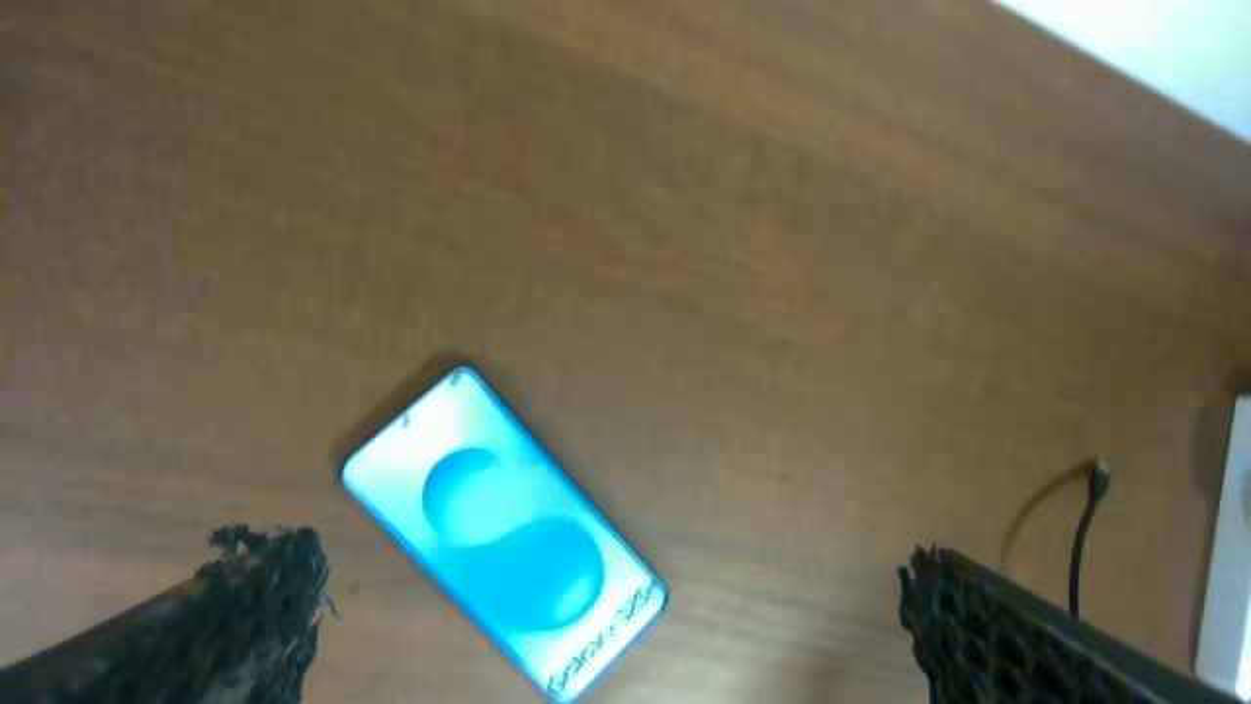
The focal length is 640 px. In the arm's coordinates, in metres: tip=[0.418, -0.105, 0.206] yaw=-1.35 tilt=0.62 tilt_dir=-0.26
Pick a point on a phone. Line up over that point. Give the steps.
Phone: pixel (454, 478)
Spot straight below the gripper: (484, 460)
Gap right in the picture ≈ -0.013 m
Gap up in the picture ≈ -0.008 m
Picture right, in the arm's axes = (cos(yaw), sin(yaw)) = (cos(-1.35), sin(-1.35)) = (0.219, -0.976)
Picture up, in the arm's axes = (-sin(yaw), cos(yaw)) = (0.976, 0.219)
Move = gap right * picture right + gap up * picture up = -0.013 * (0.219, -0.976) + (-0.008) * (0.976, 0.219) = (-0.011, 0.011) m
Target = tip + move = (0.418, -0.105) + (-0.011, 0.011) = (0.407, -0.094) m
Length of the move = sqrt((-0.011)^2 + 0.011^2) = 0.016 m
Lined up already (within 0.02 m)? 0.016 < 0.02, so yes
